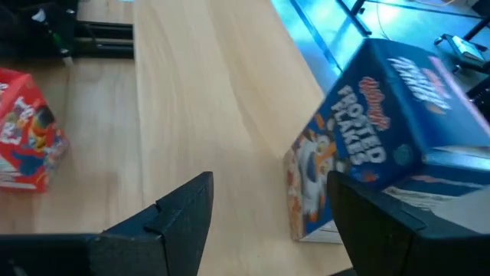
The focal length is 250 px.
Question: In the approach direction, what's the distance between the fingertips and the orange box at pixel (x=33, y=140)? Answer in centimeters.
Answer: Looks like 13.7 cm.

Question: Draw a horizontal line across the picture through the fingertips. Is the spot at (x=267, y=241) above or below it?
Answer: The spot at (x=267, y=241) appears below the fingertips in the picture.

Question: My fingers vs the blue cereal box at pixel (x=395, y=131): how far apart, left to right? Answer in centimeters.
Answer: Close to 4.7 cm to the right.

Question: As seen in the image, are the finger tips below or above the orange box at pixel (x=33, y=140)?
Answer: In the image, the finger tips are below the orange box at pixel (x=33, y=140).

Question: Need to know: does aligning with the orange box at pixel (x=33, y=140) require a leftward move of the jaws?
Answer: yes

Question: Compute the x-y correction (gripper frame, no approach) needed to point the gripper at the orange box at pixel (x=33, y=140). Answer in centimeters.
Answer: It's 23.1 cm to the left and 3.5 cm down in the gripper's frame.

